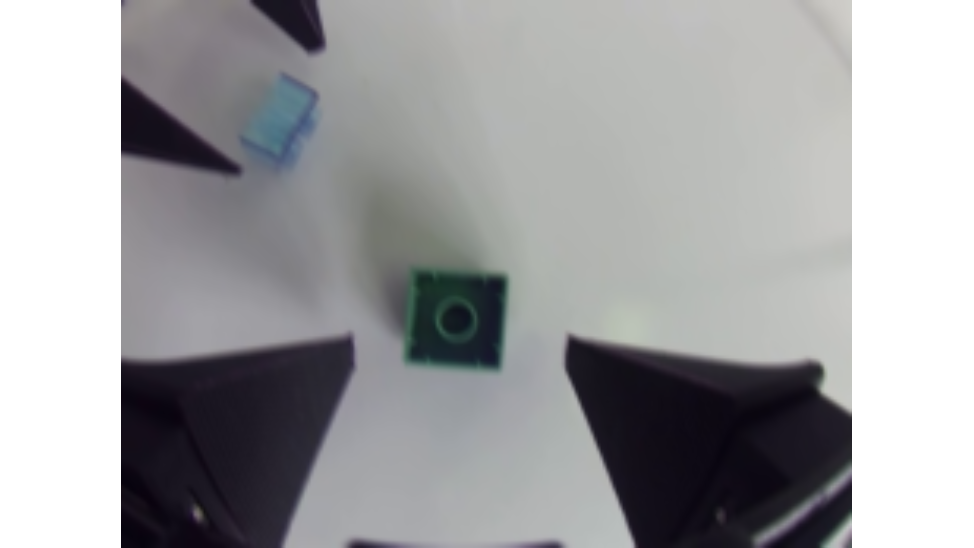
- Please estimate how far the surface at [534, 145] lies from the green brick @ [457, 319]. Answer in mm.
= 82
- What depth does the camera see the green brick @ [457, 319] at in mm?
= 114
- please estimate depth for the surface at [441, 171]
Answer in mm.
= 137
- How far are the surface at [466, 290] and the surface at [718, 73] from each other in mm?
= 214
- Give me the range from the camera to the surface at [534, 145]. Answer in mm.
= 142
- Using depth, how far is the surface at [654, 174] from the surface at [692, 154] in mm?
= 32
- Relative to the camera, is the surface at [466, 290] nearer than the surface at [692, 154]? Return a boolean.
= true
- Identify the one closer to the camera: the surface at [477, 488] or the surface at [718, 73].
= surface at [477, 488]
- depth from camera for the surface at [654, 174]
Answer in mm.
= 146
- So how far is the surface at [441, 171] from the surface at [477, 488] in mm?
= 133
